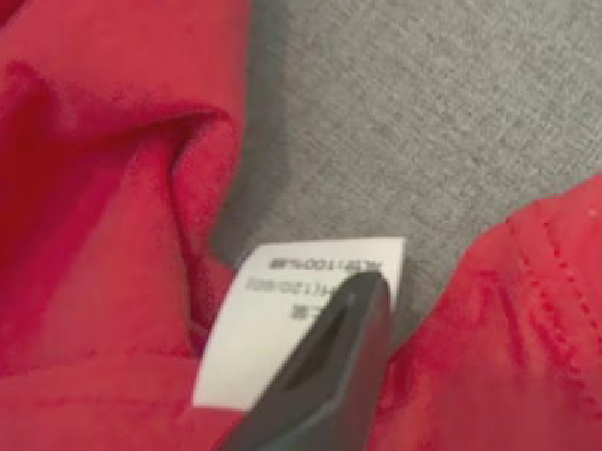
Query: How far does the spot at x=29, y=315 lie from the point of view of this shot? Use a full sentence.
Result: Seen from the camera, the spot at x=29, y=315 lies at a depth of 14.2 cm.
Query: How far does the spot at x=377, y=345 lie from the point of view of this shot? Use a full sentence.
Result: Seen from the camera, the spot at x=377, y=345 lies at a depth of 9.8 cm.
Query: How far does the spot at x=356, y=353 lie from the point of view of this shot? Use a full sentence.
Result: Seen from the camera, the spot at x=356, y=353 lies at a depth of 9.1 cm.
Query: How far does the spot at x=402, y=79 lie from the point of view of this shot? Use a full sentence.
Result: Seen from the camera, the spot at x=402, y=79 lies at a depth of 14.0 cm.
